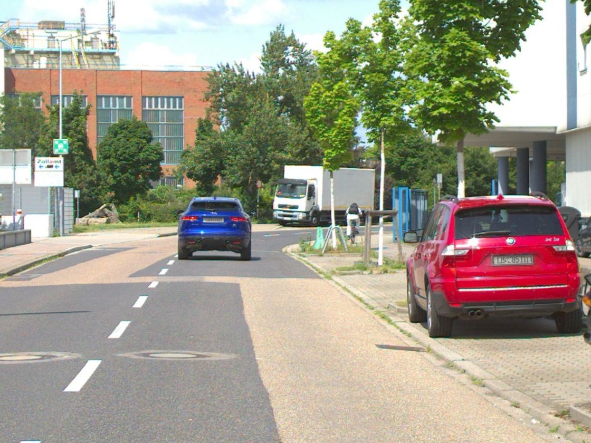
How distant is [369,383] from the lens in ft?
53.7

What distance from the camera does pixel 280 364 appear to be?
1800 cm

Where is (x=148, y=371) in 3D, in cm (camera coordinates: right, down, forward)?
(-138, 139, 1689)

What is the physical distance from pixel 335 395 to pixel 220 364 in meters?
2.84

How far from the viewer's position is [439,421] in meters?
13.5

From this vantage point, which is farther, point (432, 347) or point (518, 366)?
point (432, 347)

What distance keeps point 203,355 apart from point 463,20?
29.3ft

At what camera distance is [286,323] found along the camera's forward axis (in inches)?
954

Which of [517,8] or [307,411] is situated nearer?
[307,411]

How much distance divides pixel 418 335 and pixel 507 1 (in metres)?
5.64

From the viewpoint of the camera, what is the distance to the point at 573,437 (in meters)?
12.6

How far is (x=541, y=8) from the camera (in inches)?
1043

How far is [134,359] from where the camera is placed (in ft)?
59.6

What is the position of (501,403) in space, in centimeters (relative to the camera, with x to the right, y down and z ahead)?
(173, 152, 1525)

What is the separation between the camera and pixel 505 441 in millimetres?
12347

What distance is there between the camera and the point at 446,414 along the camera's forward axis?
551 inches

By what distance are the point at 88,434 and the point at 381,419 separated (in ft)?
7.98

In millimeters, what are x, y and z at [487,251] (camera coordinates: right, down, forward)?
(2255, 347, 21345)

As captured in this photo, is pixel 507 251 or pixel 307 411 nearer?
pixel 307 411

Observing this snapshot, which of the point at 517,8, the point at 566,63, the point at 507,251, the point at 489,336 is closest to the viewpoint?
the point at 507,251

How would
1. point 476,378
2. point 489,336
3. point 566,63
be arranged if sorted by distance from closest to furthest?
point 476,378 < point 489,336 < point 566,63

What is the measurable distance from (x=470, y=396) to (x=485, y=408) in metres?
1.03

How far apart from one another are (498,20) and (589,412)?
42.1 ft
